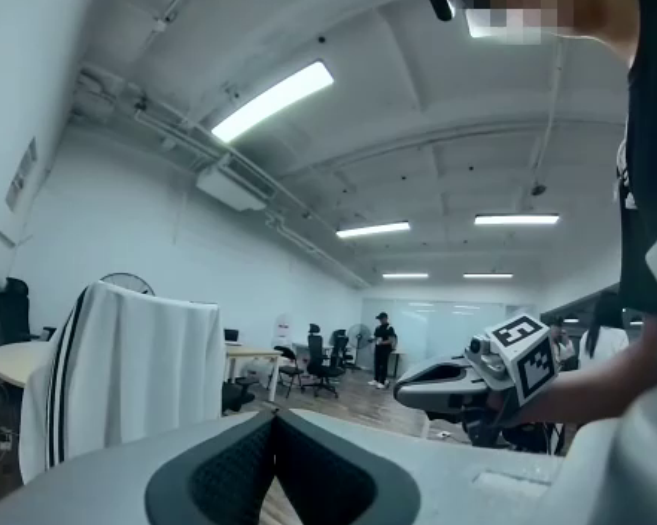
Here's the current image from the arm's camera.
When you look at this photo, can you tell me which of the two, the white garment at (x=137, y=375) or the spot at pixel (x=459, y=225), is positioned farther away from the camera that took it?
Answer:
The spot at pixel (x=459, y=225).
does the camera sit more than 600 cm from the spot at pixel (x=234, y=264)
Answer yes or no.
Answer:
No.
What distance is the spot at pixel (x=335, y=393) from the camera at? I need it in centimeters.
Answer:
356.8 cm.
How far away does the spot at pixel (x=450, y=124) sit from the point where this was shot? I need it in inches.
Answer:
97.9 in.
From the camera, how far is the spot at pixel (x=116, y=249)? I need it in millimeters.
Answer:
1916 mm.
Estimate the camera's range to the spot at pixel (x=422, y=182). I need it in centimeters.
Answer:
390.3 cm.
